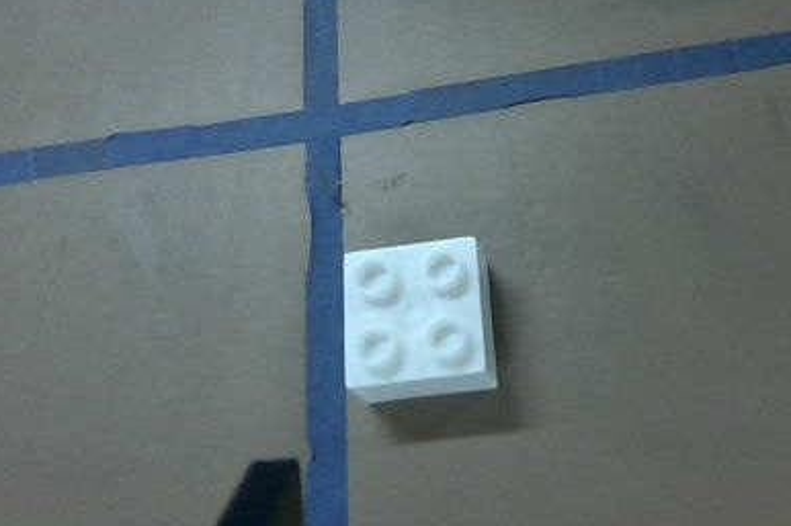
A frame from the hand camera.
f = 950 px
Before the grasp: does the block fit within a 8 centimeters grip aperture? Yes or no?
yes

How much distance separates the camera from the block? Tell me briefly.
It's 21.3 centimeters away.

